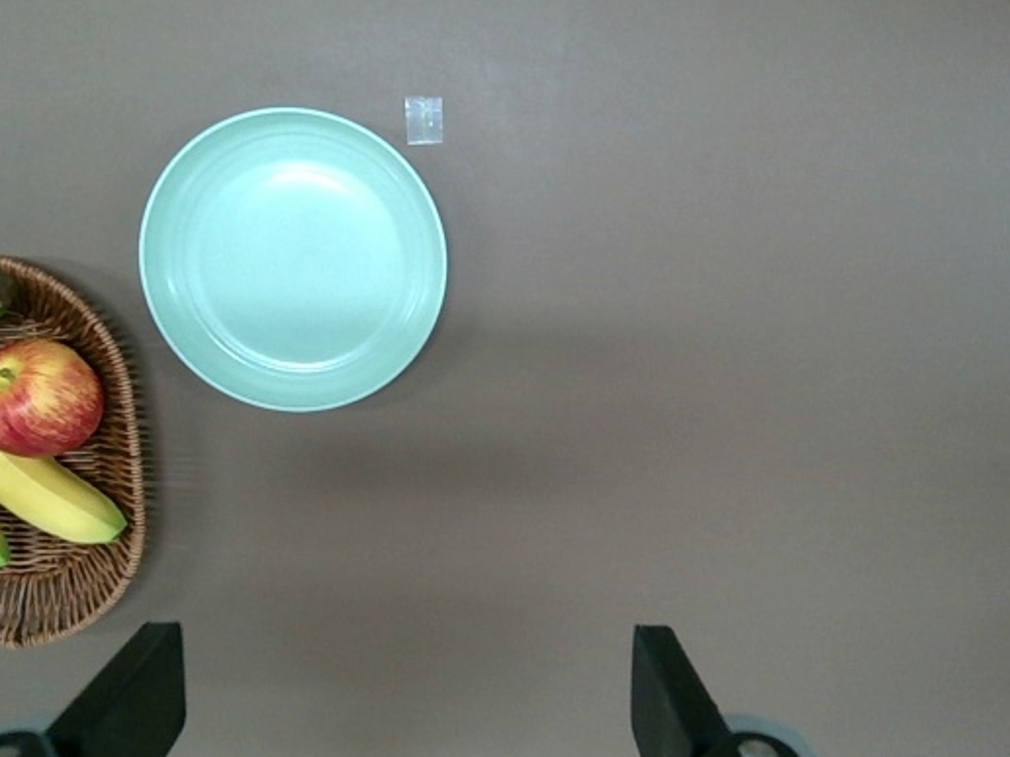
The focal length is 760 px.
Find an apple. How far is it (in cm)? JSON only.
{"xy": [32, 400], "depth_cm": 45.5}
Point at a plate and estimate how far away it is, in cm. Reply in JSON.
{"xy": [292, 253], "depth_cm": 51.2}
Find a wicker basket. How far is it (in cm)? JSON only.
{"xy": [57, 585], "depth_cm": 54.8}
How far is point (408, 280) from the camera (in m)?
0.515
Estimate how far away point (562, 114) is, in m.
0.503
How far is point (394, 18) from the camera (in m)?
0.487
